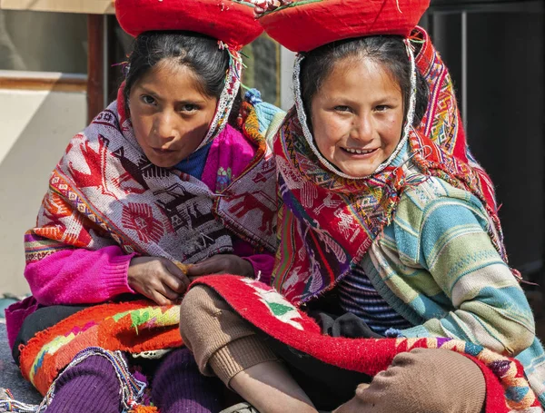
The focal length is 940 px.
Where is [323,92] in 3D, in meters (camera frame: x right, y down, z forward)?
(0.14, -0.32, 2.62)

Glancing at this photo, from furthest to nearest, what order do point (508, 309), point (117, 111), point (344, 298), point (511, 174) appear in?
point (511, 174), point (117, 111), point (344, 298), point (508, 309)

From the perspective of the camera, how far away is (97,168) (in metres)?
3.24

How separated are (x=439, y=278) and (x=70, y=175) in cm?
140

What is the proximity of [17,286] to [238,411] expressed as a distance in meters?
2.87

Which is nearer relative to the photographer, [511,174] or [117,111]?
[117,111]

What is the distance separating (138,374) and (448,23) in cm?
264

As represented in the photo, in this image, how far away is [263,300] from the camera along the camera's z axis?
8.61 ft

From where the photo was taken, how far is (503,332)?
2373mm

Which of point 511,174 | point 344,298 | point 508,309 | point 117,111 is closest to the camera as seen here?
point 508,309

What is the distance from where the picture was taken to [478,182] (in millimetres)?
2723

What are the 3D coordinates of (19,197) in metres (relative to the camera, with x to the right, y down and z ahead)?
(-1.34, -0.05, 4.96)

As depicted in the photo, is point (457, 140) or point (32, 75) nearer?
point (457, 140)

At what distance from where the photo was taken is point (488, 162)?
15.6 ft

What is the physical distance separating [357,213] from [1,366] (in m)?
1.54

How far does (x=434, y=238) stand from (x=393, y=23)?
618mm

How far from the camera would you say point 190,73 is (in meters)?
3.04

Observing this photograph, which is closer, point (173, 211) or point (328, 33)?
point (328, 33)

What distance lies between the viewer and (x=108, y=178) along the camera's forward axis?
3240 millimetres

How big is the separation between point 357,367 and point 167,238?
109 cm

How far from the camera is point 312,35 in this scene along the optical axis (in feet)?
8.55

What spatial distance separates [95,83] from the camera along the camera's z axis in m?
5.09

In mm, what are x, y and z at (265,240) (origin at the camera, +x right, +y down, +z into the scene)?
(-24, 118, 3281)
